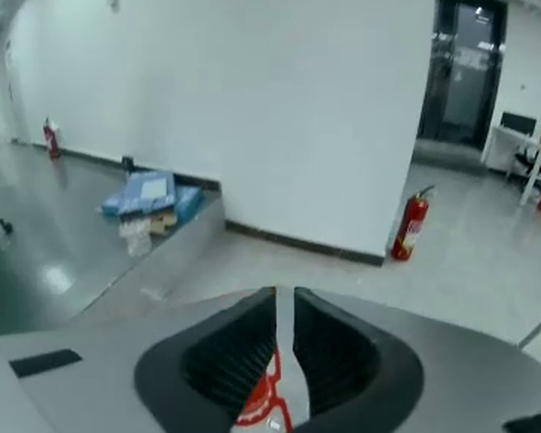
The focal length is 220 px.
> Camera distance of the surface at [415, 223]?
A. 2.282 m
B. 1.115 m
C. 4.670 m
B. 1.115 m
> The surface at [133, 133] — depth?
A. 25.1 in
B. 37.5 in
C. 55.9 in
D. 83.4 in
C. 55.9 in
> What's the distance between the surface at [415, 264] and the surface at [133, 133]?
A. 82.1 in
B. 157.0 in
A. 82.1 in
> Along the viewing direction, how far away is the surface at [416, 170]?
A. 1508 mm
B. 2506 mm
B. 2506 mm
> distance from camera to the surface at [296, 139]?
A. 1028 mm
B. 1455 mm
A. 1028 mm
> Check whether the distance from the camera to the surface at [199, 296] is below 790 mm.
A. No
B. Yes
A. No
